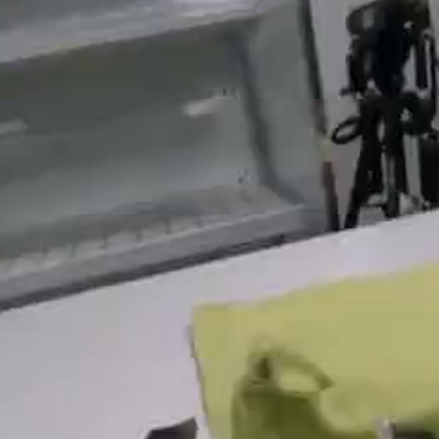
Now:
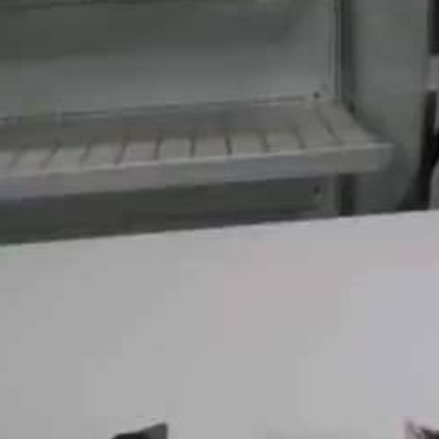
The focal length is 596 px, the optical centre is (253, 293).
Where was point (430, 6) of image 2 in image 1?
[311, 97]
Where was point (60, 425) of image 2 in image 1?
[41, 406]
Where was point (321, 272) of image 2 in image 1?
[237, 288]
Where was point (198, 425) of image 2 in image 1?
[145, 386]
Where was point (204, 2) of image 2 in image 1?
[131, 117]
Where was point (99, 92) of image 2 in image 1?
[49, 206]
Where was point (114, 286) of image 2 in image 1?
[75, 325]
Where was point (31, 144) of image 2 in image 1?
out of view
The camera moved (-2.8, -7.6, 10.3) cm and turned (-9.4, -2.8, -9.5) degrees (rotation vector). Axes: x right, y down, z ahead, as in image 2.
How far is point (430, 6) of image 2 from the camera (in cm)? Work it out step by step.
Same point in image 1: (311, 97)
Lens distortion: small
Without the rotation = (311, 97) rotated by (9.4, 2.8, 9.5) degrees = (388, -4)
Disparity in x = 388 - 430 = -42 px
Pixels from centre = 388 - 253 = 135 px
Depth = (focal length * move right - pixels from centre * move ahead) / disparity = (596 * (-2.8) - 135 * 10.3) / (-42) = (-1668.8 - 1390.5) / (-42) = -3059.3 / (-42) = 72.8 cm
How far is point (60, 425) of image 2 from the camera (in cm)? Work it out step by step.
Same point in image 1: (41, 406)
Lens distortion: small
Without the rotation = (41, 406) rotated by (9.4, 2.8, 9.5) degrees = (68, 273)
Disparity in y = 273 - 425 = -152 px
Pixels from centre = 273 - 293 = -20 px
Depth = (focal length * move down - pixels from centre * move ahead) / disparity = (596 * (-7.6) - (-20) * 10.3) / (-152) = (-4529.6 - (-206)) / (-152) = -4323.6 / (-152) = 28.4 cm
